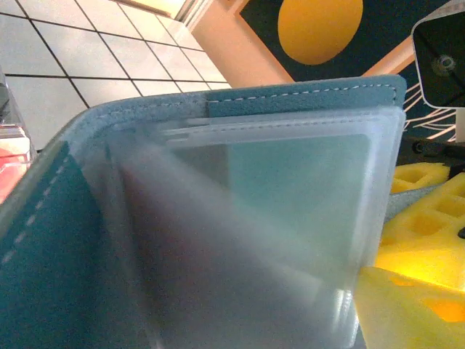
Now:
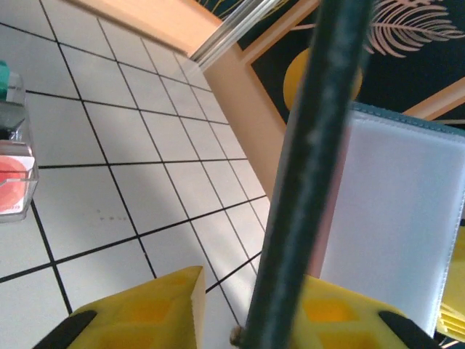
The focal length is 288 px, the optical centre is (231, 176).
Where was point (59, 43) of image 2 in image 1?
[31, 20]
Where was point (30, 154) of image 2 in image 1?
[22, 135]
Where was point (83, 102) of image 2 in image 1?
[70, 77]
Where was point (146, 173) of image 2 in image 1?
hidden
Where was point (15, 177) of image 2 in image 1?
[14, 161]
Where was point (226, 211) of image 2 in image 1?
hidden
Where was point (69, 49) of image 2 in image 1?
[43, 25]
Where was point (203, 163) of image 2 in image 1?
hidden
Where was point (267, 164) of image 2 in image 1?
hidden
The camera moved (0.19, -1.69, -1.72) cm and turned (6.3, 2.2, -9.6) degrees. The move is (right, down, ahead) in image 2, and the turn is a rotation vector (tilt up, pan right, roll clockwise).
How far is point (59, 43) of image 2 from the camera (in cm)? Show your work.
In image 1: (31, 20)
Lens distortion: small
Corrected for the turn = (31, 20) rotated by (-6.3, -2.2, 9.6) degrees = (52, 25)
Parallax in y = 25 - 43 = -18 px
Pixels from centre = 25 - 176 = -151 px
Depth = (focal length * move down - pixels from centre * move ahead) / parallax = (288 * (-1.69) - (-151) * (-1.72)) / (-18) = (-486.72 - 259.72) / (-18) = -746.44 / (-18) = 41.5 cm
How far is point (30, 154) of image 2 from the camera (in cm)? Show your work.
In image 1: (22, 135)
Lens distortion: small
Corrected for the turn = (22, 135) rotated by (-6.3, -2.2, 9.6) degrees = (16, 131)
Parallax in y = 131 - 154 = -23 px
Pixels from centre = 131 - 176 = -45 px
Depth = (focal length * move down - pixels from centre * move ahead) / parallax = (288 * (-1.69) - (-45) * (-1.72)) / (-23) = (-486.72 - 77.4) / (-23) = -564.12 / (-23) = 24.5 cm
